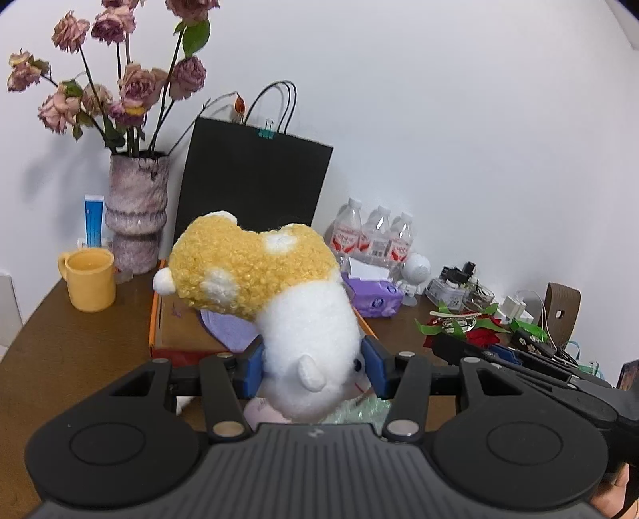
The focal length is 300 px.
[request] Is point (x=492, y=270) farther from the camera than point (x=427, y=82)? Answer yes or no.
[reply] yes
[request] Pick the nearer of point (x=558, y=349) and point (x=544, y=234).
[reply] point (x=558, y=349)
[request] With point (x=247, y=305) as zero, what's the depth of point (x=345, y=286) in metres? Leave out the unit.
[reply] 0.488
